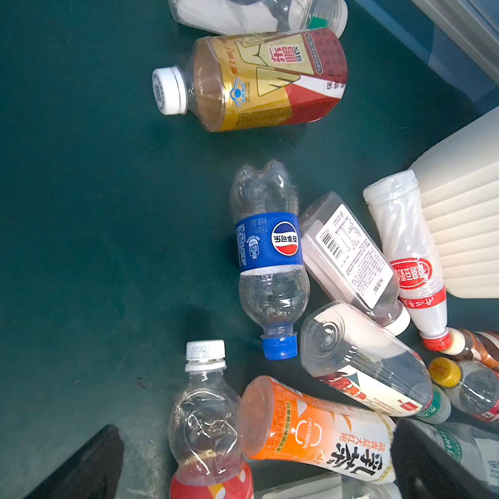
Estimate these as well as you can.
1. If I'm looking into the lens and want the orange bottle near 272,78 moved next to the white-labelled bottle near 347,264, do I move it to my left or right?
Left.
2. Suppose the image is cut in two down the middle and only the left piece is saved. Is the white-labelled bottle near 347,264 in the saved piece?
No.
